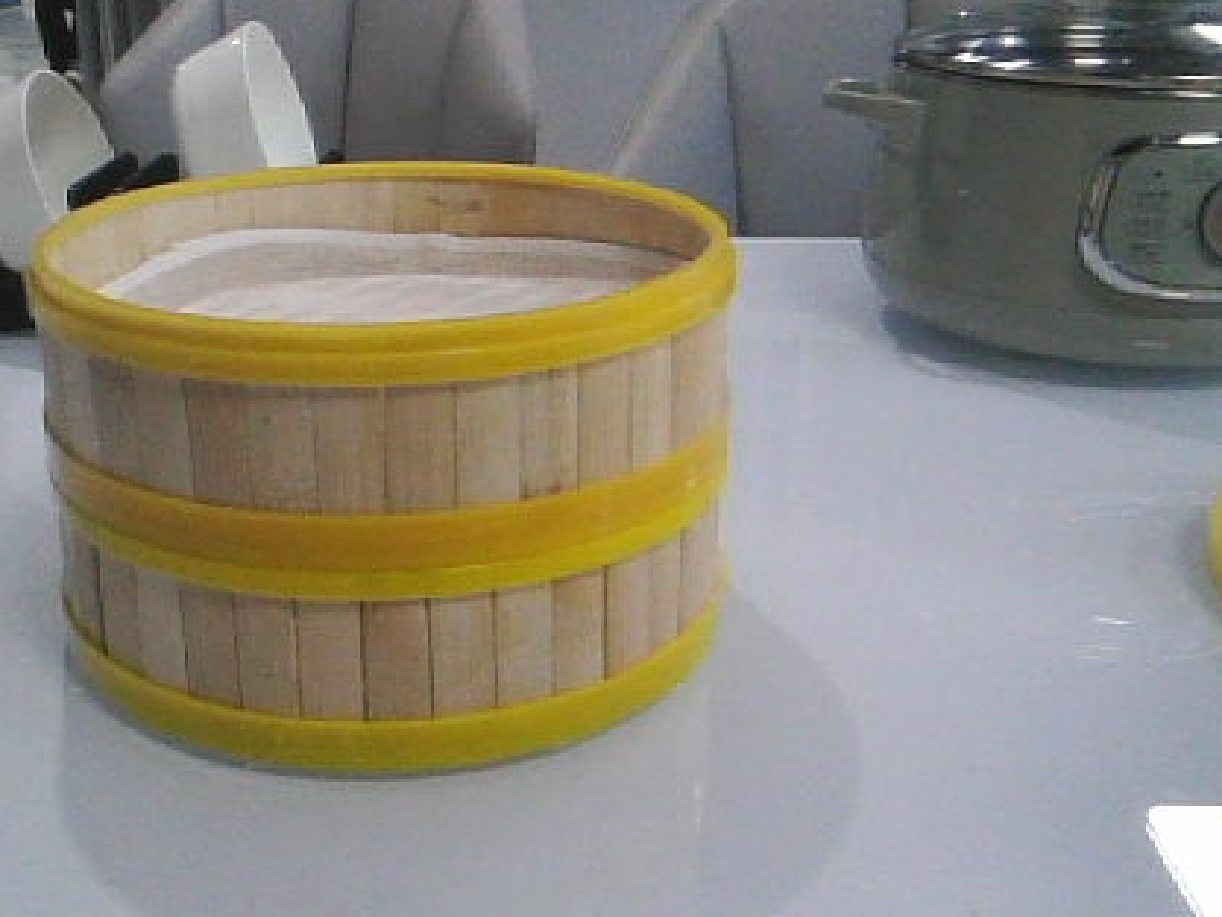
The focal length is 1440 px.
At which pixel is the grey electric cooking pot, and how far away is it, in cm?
(1015, 221), 66.8 cm
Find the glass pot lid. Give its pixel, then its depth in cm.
(1150, 19), 69.7 cm
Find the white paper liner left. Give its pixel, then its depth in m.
(291, 270), 0.541 m
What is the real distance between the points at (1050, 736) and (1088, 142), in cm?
33.5
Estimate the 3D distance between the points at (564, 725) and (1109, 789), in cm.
15.1
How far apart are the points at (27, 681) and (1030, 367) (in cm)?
49.3
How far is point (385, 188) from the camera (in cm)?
55.4
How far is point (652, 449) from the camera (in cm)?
40.1
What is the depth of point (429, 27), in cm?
152.9
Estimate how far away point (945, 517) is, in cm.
56.2
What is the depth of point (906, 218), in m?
0.721
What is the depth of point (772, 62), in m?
1.090
